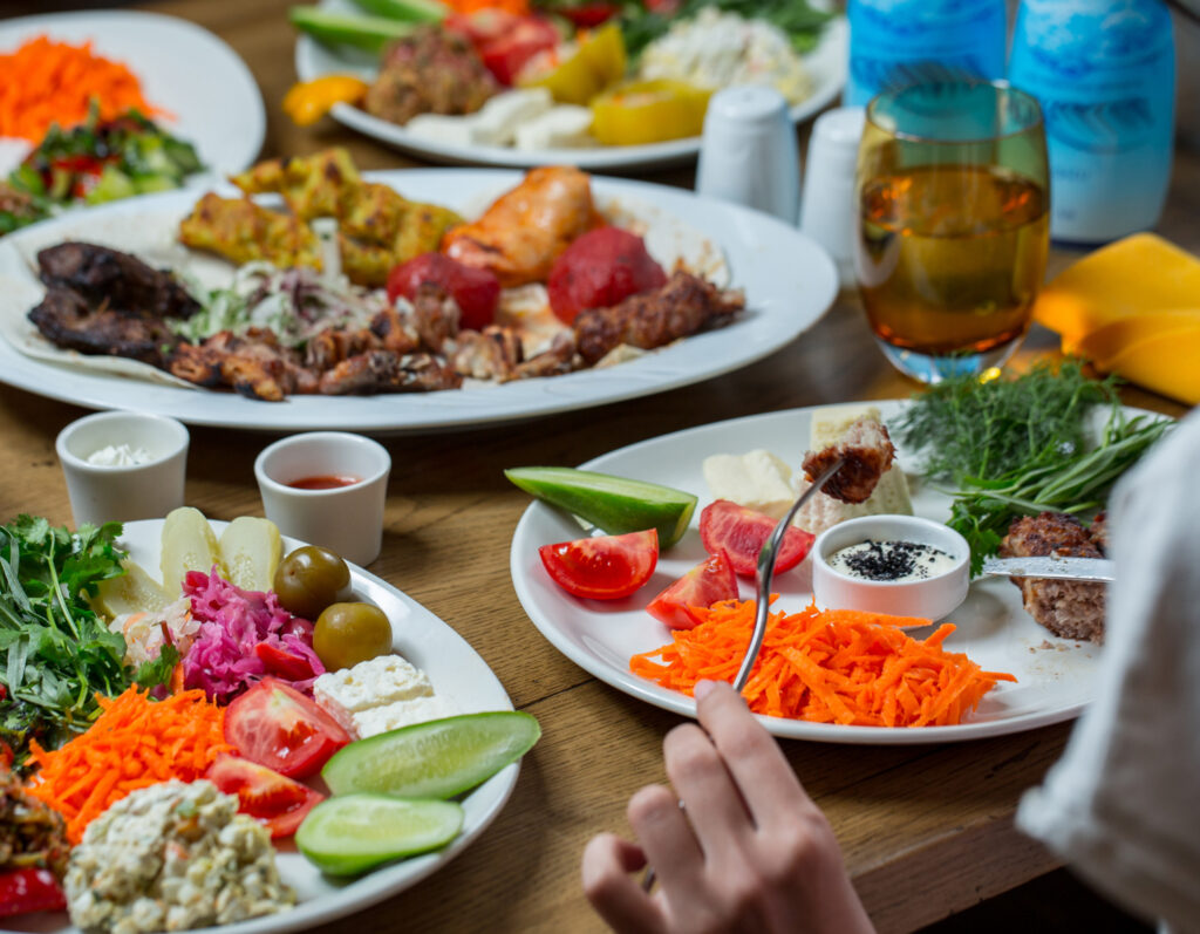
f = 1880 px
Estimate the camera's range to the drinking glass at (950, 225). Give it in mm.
Close to 775mm.
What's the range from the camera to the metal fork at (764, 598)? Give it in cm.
Roughly 59.3cm from the viewpoint.
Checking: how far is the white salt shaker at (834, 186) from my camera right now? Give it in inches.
Roughly 36.8in.
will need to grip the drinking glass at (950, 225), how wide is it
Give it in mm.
Close to 81mm.
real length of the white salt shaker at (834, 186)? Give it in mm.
I'd guess 87mm.
